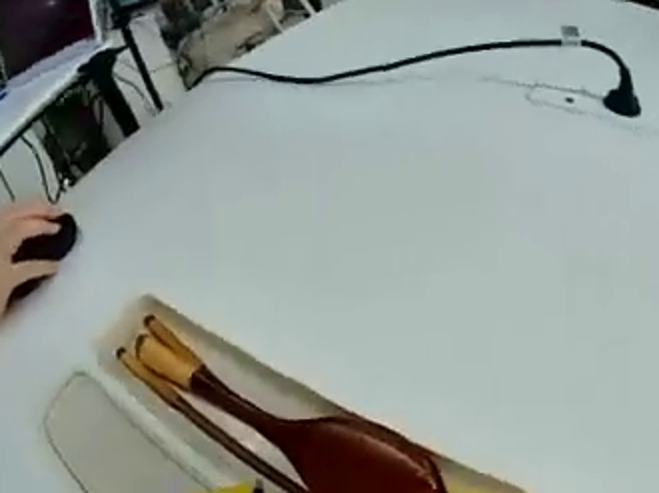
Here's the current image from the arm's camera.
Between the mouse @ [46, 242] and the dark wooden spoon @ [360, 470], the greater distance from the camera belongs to the mouse.
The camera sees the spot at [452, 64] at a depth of 42 centimeters.
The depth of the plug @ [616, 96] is 31 centimeters.
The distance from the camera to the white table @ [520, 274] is 21 centimeters.
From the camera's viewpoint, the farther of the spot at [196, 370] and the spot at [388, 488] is the spot at [196, 370].
